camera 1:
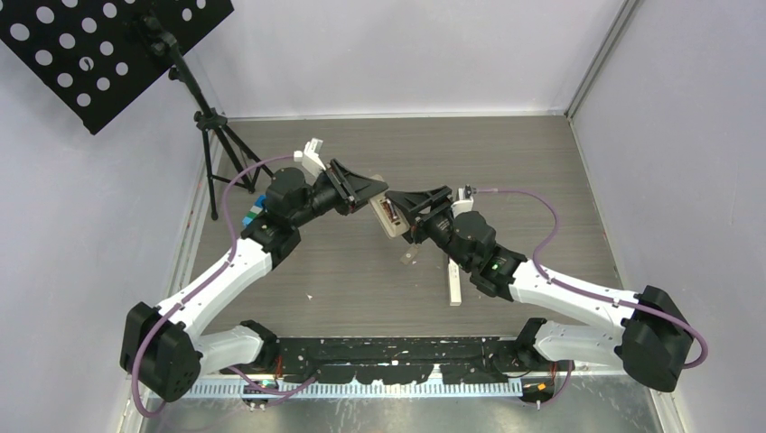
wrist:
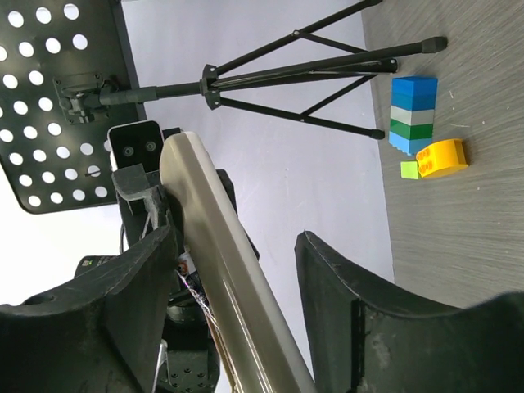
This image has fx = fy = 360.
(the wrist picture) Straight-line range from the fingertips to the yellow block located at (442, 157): 351 mm.
